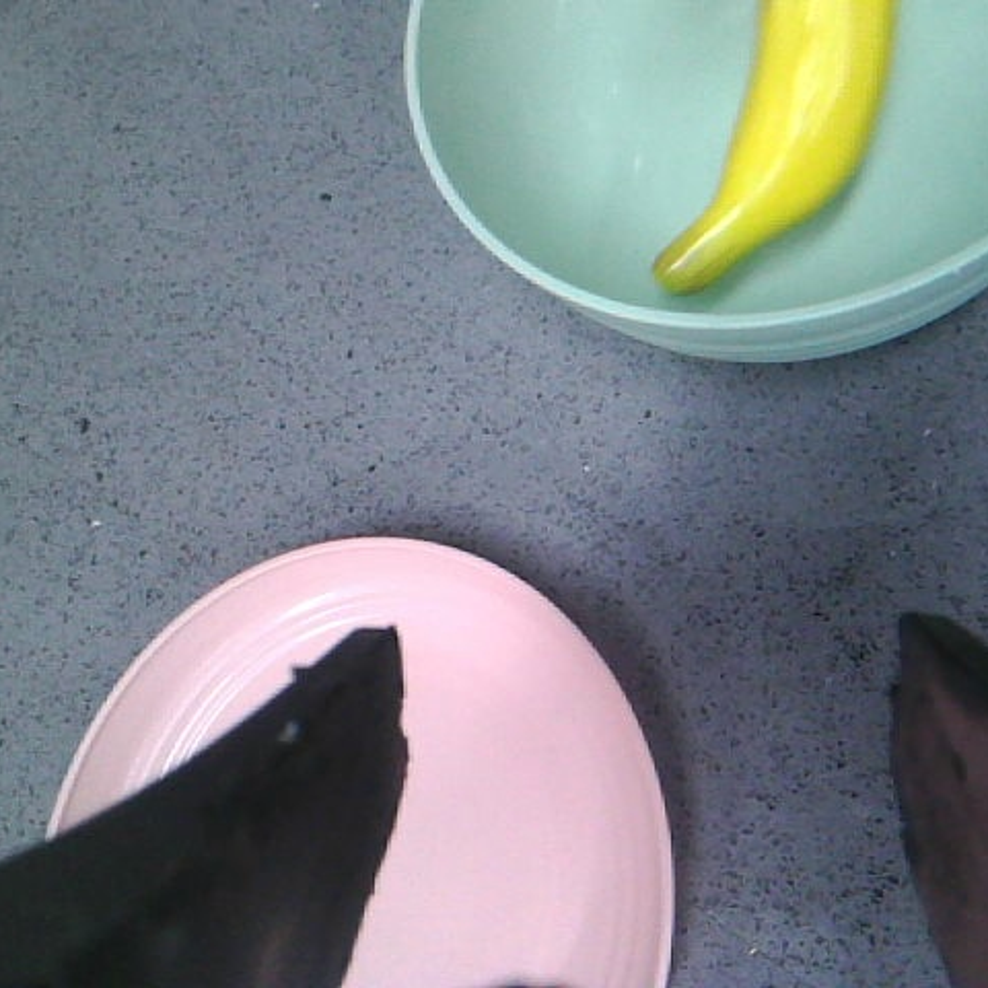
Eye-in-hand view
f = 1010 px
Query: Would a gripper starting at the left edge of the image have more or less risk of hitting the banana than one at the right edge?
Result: less
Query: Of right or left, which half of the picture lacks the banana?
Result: left
